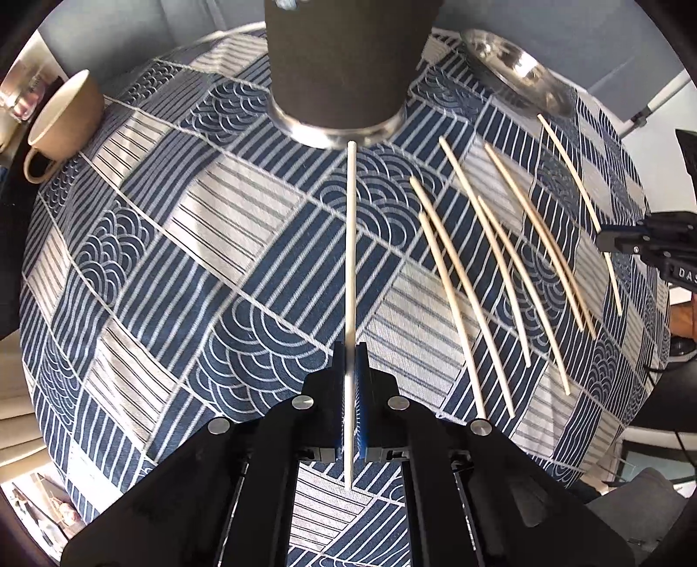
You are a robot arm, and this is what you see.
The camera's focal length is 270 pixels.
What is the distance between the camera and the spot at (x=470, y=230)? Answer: Its depth is about 177 mm.
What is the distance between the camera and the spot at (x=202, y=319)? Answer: Its depth is about 146 mm.
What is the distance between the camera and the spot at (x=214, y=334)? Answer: Its depth is about 145 mm.
